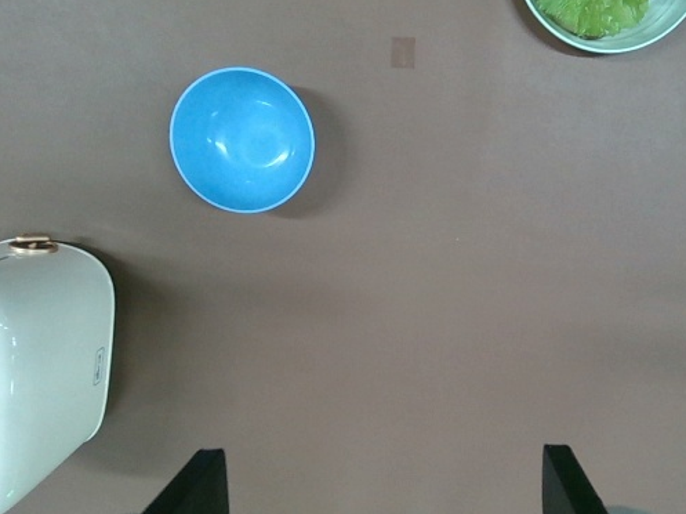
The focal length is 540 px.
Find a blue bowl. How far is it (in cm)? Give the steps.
Pixel: (243, 138)
Edge pixels: (170, 140), (314, 140)
Size in the image = 314 - 170 = 144 px
Real size ≈ 13.4 cm
Distance = focal length · real size / size in the image = 540 · 13.4 / 144 = 50.2 cm
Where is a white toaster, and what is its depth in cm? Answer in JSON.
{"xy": [44, 293], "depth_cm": 47.7}
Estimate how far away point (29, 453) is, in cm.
47.8
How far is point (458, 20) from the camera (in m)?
0.538
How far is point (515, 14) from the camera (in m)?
0.538
